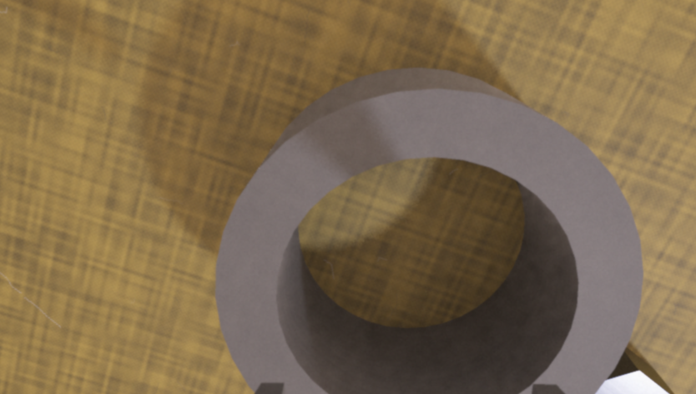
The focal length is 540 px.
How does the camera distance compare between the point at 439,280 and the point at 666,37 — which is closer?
the point at 666,37

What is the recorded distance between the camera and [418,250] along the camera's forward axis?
0.608 ft

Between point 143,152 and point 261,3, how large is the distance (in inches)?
2.41

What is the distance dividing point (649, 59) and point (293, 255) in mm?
123

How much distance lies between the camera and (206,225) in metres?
0.185

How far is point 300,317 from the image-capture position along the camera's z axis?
0.526 feet

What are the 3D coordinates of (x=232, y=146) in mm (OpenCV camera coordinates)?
(-37, -16, 175)

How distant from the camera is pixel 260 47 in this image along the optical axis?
0.165 meters

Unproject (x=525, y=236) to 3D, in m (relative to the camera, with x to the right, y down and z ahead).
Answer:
(0.059, 0.013, 0.180)

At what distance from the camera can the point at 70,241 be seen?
0.617 feet

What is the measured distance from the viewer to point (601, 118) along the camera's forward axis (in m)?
0.169

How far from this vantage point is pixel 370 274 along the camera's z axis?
7.43 inches

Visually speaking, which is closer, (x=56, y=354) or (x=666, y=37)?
(x=666, y=37)

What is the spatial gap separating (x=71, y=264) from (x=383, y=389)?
11.7cm

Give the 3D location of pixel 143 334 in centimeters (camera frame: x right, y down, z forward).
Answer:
(-7.5, 5.0, 19.9)

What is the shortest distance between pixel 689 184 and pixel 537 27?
7.3 cm

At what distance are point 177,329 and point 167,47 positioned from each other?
0.100 meters

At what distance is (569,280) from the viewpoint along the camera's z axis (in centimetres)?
14.1

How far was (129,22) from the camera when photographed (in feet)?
0.537

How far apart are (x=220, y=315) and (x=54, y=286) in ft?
0.294
